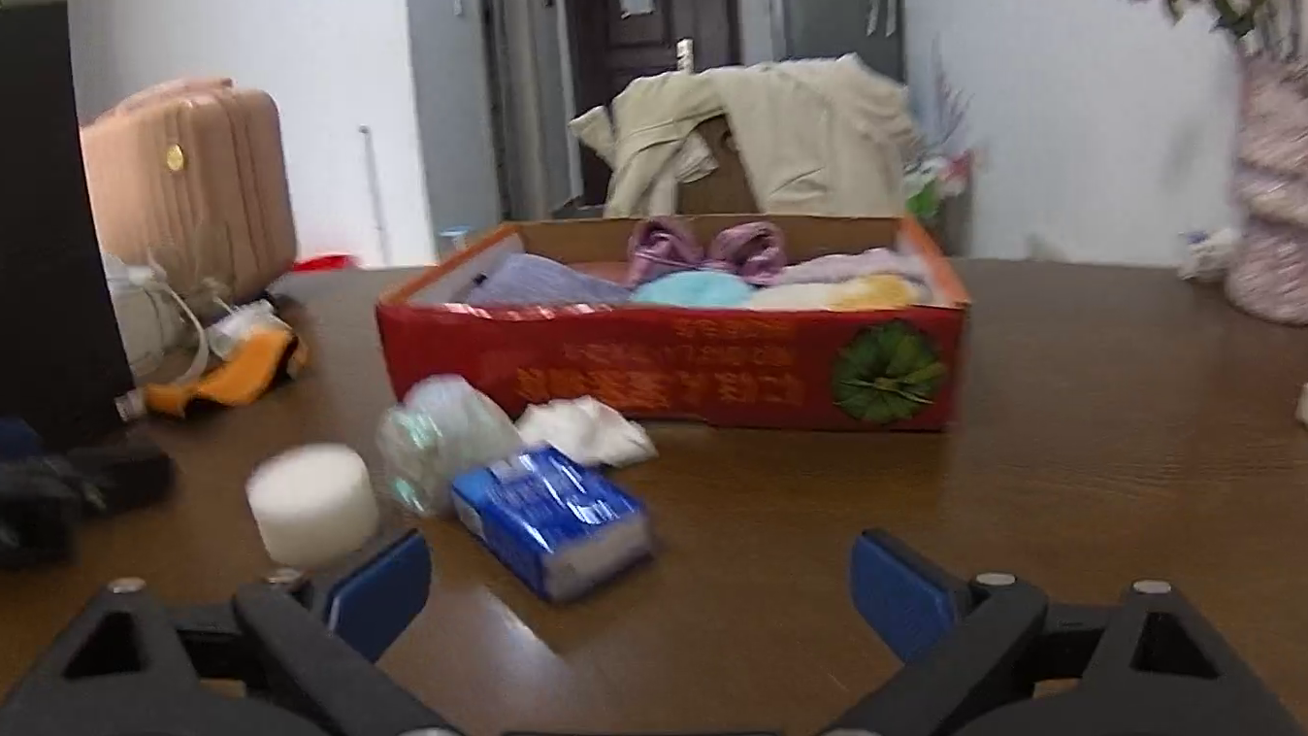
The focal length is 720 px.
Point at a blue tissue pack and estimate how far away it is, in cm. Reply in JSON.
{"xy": [552, 521], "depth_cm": 27.1}
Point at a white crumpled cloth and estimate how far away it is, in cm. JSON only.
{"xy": [589, 429], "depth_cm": 35.3}
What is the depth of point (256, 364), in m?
0.482
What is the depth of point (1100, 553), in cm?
25.4
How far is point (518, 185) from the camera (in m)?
4.071
